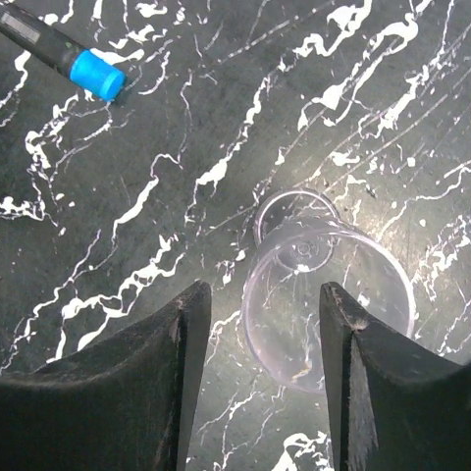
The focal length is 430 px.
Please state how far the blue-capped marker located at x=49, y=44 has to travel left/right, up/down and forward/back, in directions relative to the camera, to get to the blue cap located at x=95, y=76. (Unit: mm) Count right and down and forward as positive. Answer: (36, 25, -1)
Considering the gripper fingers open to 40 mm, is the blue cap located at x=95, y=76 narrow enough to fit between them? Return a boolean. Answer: true
